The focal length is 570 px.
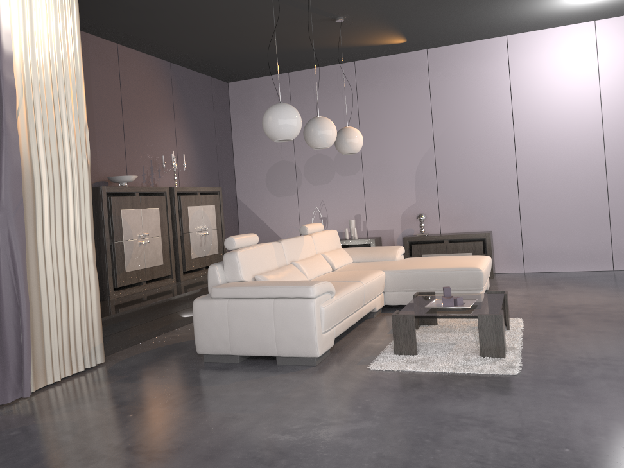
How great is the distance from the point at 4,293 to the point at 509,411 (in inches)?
111

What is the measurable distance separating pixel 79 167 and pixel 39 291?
0.92 meters

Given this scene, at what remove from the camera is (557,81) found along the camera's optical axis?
6902 mm

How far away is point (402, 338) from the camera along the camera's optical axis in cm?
380

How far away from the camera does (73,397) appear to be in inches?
136

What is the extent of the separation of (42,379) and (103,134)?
3.04 meters

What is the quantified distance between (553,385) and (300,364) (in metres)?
1.54

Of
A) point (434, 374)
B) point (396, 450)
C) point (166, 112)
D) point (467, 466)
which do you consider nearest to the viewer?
point (467, 466)

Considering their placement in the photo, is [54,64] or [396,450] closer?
[396,450]

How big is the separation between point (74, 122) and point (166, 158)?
9.75 feet

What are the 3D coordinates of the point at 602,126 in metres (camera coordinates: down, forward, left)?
(-1.29, 6.79, -3.48)

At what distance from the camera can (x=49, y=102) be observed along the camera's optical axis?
150 inches

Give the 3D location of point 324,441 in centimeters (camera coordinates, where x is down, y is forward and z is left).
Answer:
(92, 256, -6)

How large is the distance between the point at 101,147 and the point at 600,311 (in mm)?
4978

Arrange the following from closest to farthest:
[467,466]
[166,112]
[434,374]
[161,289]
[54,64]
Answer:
[467,466]
[434,374]
[54,64]
[161,289]
[166,112]

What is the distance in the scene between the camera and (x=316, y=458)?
2400 mm

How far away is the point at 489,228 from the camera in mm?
7321

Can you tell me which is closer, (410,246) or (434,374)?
(434,374)

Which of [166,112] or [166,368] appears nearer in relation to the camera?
[166,368]

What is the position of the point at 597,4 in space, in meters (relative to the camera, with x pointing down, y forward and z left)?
(-2.50, 6.11, -3.11)

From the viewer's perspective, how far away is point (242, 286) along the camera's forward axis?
3.90m

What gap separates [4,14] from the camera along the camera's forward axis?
331 cm

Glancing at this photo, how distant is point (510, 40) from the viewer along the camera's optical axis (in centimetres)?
705
